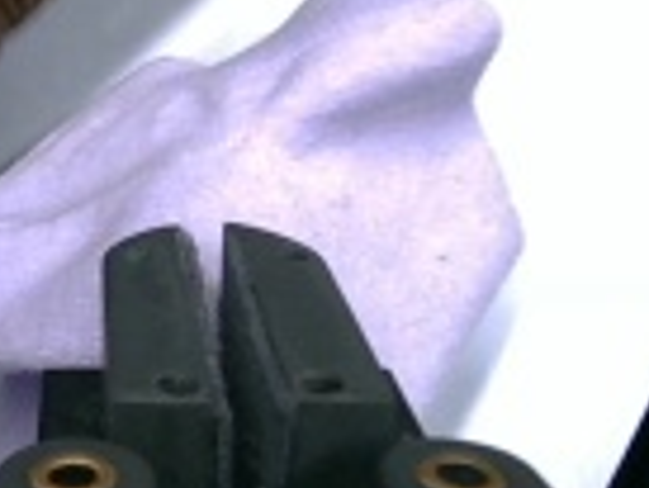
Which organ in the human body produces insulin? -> The pancreas
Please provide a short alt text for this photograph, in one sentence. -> A dark two-jawed gripper is positioned in front of a crumpled, pale lilac piece of fabric on a white surface.
What distance separates the point at (206, 163) from the camera (cm)? Number only. -> 13.9
How far from the camera would you say the lilac sock near (324, 125) is (cm)? Number only. -> 14.6
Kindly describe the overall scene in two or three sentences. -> The view looks past the two dark jaws of a gripper towards a pale, purplish piece of cloth with soft folds. The cloth rests on a bright white surface, with a grey area towards the upper left. Two round, brass-coloured rings are visible near the bottom of the gripper.
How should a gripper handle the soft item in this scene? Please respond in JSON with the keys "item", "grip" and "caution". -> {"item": "pale lilac fabric", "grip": "pinch a raised fold between the two jaws", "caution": "lift slowly so that the fabric does not slip or snag"}
Checking: how far is the point at (11, 125) from my camera right now (cm)? Number only. -> 18.6
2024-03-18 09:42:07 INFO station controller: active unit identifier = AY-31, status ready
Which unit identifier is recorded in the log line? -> AY-31
Give the 3D distance separating the point at (267, 135) and the lilac sock near (324, 125). Measure in cm. Number only. -> 0.9
